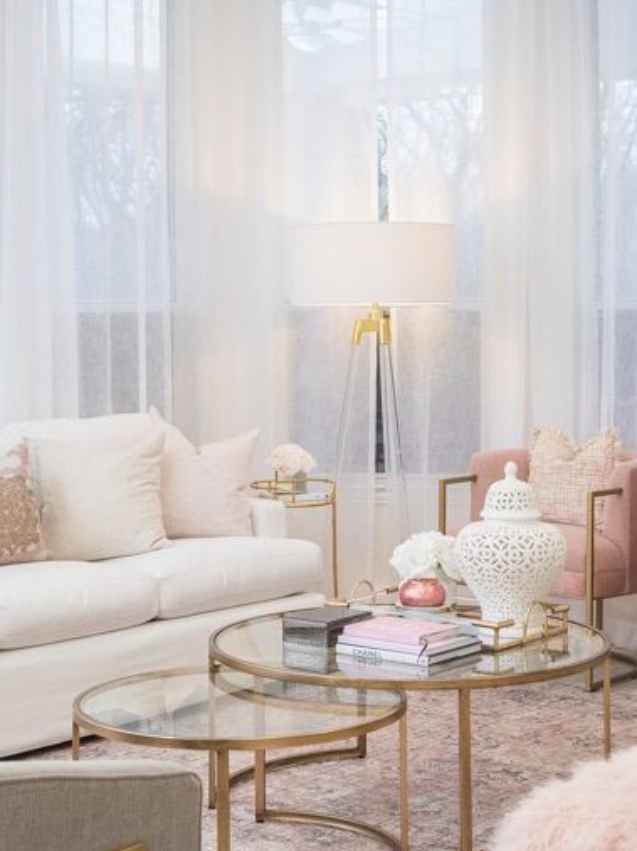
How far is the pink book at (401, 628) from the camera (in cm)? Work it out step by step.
Edge pixels: (347, 626), (459, 629)
Physical size ≈ 26.0 cm
Apparent size = √((459 − 347)² + (629 − 626)²) = 112 px
Focal length ≈ 1660 px
Depth = focal length × physical size / apparent size = 1660 × 26.0 / 112 = 385.4 cm
